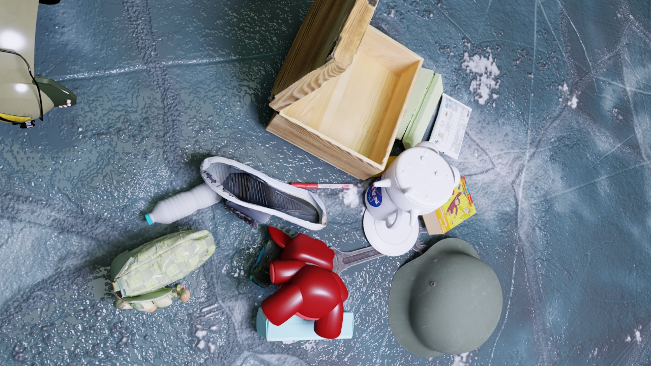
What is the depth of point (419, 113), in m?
1.006
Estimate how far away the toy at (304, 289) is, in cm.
84.1
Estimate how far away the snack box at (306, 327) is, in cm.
88.8
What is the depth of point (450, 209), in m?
1.014
